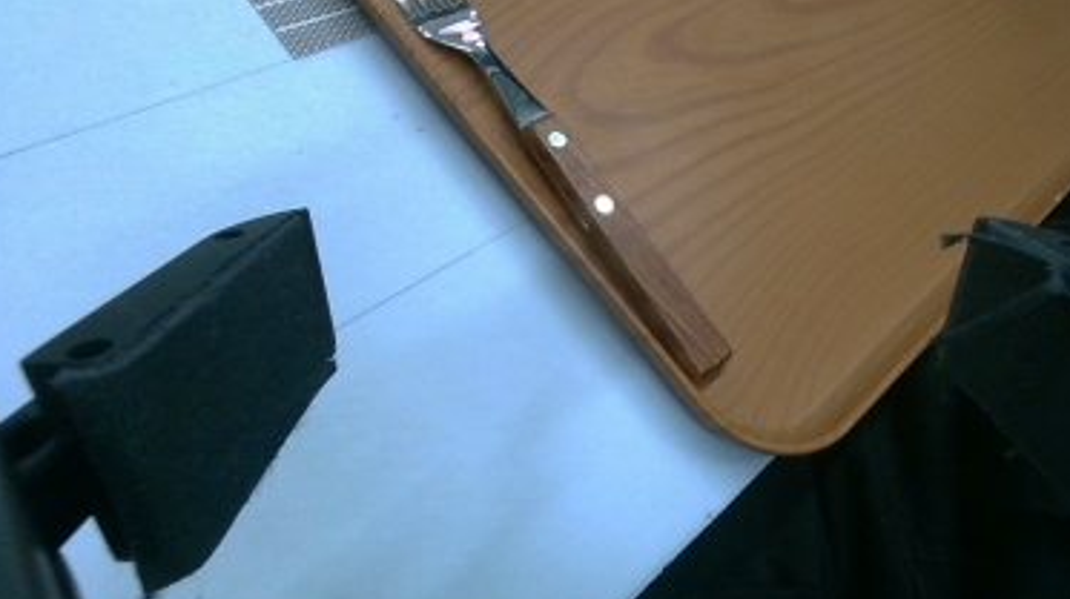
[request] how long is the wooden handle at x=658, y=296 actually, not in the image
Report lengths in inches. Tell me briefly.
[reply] 3.9 in.
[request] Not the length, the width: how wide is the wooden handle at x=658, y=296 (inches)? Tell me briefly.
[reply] Roughly 0.6 in.
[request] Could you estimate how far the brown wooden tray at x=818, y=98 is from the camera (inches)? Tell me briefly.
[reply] Around 10.3 in.
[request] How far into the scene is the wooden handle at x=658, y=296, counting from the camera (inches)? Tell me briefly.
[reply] Roughly 7.6 in.
